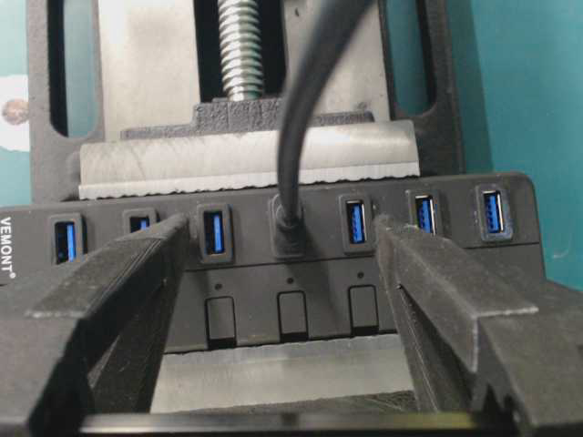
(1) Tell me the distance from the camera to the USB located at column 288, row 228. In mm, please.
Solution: 168 millimetres
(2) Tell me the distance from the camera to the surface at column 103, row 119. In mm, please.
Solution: 217 millimetres
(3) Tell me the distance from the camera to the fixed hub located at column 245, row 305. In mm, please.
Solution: 169 millimetres
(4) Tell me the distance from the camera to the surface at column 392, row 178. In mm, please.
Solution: 179 millimetres
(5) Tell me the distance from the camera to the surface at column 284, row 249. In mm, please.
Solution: 170 millimetres
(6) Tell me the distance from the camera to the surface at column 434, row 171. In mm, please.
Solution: 222 millimetres
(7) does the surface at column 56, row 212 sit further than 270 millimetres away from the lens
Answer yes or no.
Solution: no
